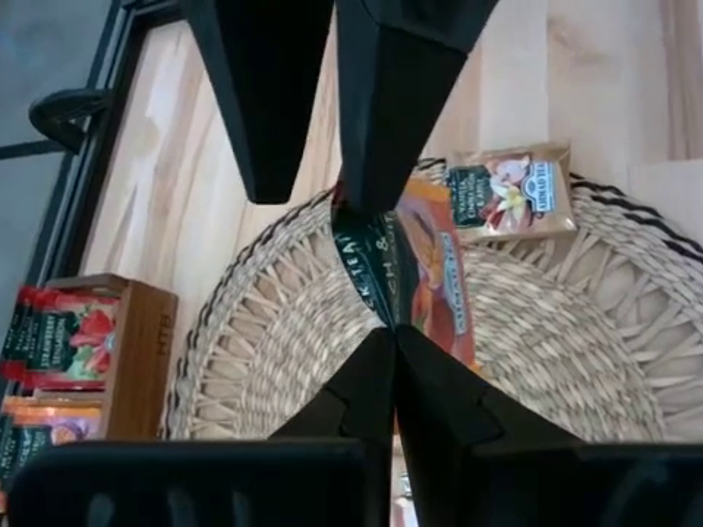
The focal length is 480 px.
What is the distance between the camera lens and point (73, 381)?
326 mm

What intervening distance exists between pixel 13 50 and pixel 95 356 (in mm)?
2790

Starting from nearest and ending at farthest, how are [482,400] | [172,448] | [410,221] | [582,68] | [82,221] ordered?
[172,448] < [482,400] < [410,221] < [582,68] < [82,221]

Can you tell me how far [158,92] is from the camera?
470 millimetres

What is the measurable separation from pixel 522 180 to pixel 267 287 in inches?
7.34

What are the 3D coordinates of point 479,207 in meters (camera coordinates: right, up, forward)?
(0.078, 0.034, 0.289)

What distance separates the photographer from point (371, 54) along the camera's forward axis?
0.083m

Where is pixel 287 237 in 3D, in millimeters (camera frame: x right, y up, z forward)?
(-47, 19, 349)

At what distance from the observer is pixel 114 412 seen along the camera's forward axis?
12.37 inches

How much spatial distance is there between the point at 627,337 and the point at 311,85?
0.212m

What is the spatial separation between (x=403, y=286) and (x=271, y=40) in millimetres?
68

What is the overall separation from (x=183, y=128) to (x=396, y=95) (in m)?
0.397

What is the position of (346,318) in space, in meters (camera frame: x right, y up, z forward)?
(-0.003, -0.036, 0.310)

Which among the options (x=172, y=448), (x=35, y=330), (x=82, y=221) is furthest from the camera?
(x=82, y=221)

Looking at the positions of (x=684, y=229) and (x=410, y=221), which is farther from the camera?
(x=684, y=229)

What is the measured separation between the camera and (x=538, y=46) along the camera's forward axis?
0.323 meters

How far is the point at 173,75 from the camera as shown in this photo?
469mm

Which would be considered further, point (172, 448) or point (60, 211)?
point (60, 211)

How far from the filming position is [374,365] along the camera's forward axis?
0.083 m

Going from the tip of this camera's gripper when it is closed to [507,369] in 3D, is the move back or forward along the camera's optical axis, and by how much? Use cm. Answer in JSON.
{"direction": "forward", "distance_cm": 15.3}

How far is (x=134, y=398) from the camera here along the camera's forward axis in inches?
12.95

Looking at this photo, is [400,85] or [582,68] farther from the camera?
[582,68]

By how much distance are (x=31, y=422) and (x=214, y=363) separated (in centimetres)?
12.4

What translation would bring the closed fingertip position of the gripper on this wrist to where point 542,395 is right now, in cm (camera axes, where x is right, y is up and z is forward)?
(9.2, -5.1, 14.2)

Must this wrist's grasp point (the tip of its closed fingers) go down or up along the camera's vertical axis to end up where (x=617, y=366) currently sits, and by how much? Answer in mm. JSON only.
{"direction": "down", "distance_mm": 33}

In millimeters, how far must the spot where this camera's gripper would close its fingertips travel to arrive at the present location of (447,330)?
27

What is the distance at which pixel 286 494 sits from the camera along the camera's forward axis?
3.6cm
